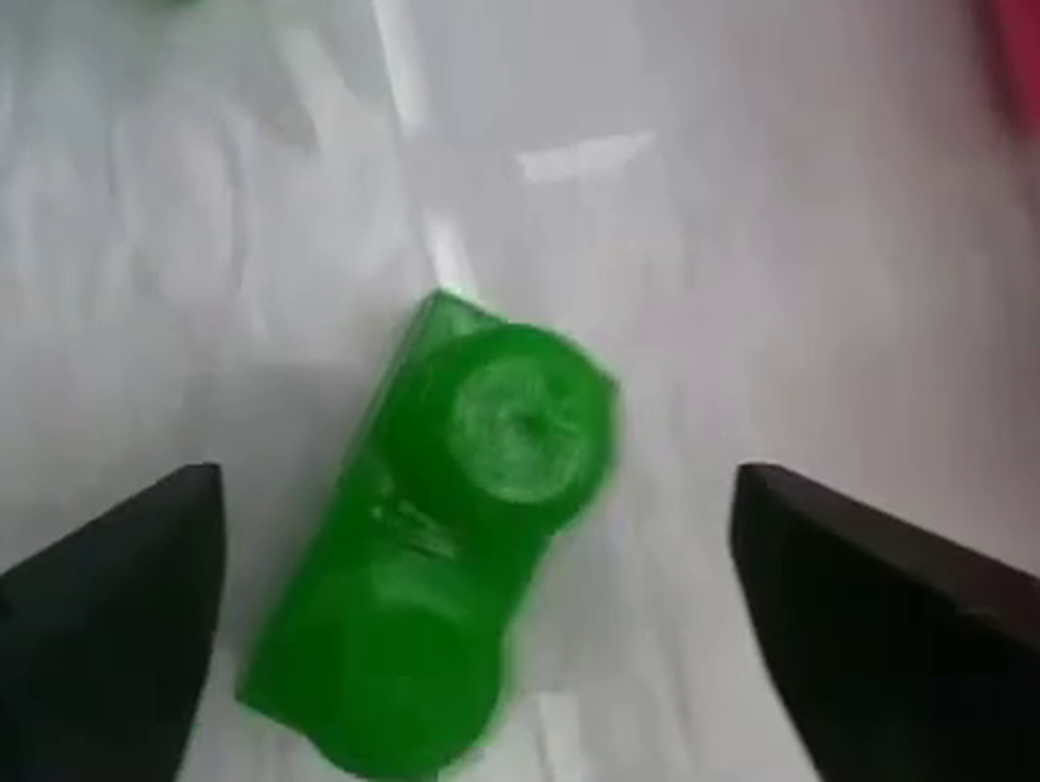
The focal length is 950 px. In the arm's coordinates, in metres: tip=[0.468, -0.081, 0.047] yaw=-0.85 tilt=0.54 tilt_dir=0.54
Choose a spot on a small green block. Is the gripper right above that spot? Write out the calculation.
Small green block: pixel (448, 536)
Going straight down, the gripper lands at: (466, 520)
Gap right in the picture ~ -0.001 m
Gap up in the picture ~ -0.002 m
Picture right, in the arm's axes = (cos(yaw), sin(yaw)) = (cos(-0.85), sin(-0.85)) = (0.660, -0.751)
Picture up, in the arm's axes = (-sin(yaw), cos(yaw)) = (0.751, 0.660)
Move = gap right * picture right + gap up * picture up = -0.001 * (0.660, -0.751) + (-0.002) * (0.751, 0.660) = (-0.002, -0.001) m
New position = tip + move = (0.468, -0.081) + (-0.002, -0.001) = (0.466, -0.082) m
Distance to move = sqrt((-0.002)**2 + (-0.001)**2) = 0.002 m
Lined up (within 0.02 m)? 0.002 < 0.02, so yes
